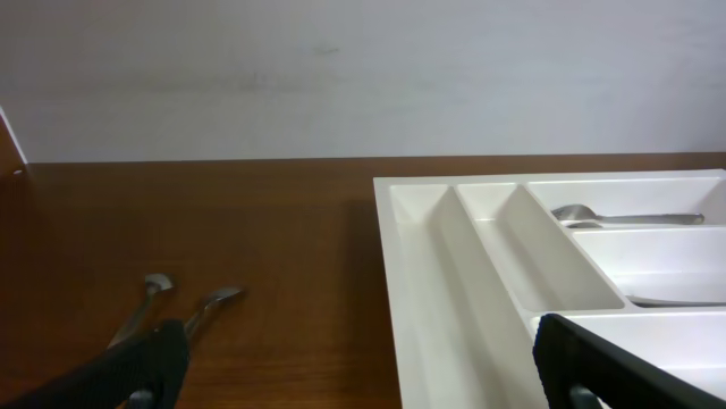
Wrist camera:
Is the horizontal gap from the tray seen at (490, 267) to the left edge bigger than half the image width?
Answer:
Yes
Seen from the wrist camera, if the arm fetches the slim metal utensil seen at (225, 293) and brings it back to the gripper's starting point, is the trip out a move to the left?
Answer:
Yes
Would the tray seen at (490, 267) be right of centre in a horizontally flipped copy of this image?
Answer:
No
